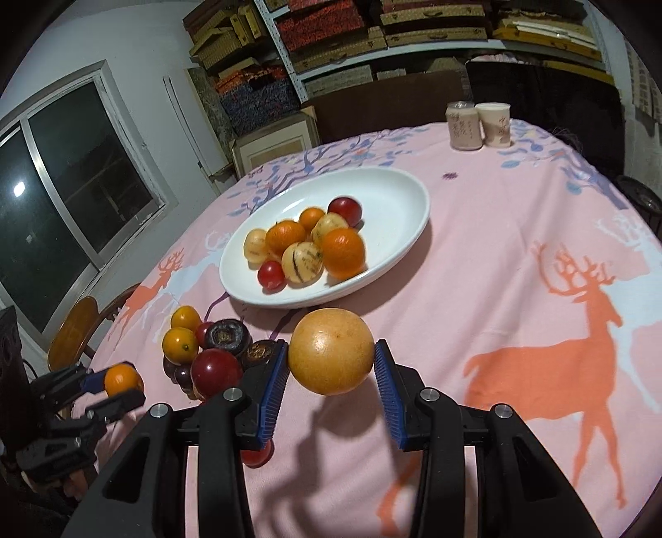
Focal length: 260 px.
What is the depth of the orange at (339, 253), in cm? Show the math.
True span ≈ 3.6 cm
Opposite edges: (323, 256), (365, 250)
Span in the image = √((365 − 323)² + (256 − 250)²) = 42 px
Distance = focal length × true span / span in the image = 260 × 3.6 / 42 = 22.3 cm
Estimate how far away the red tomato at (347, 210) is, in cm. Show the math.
True span ≈ 3.7 cm
Opposite edges: (332, 200), (360, 218)
Span in the image = √((360 − 332)² + (218 − 200)²) = 33 px
Distance = focal length × true span / span in the image = 260 × 3.7 / 33 = 29.2 cm
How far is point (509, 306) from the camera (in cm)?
14.9
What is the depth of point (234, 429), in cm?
6.4
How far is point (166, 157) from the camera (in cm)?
114.3
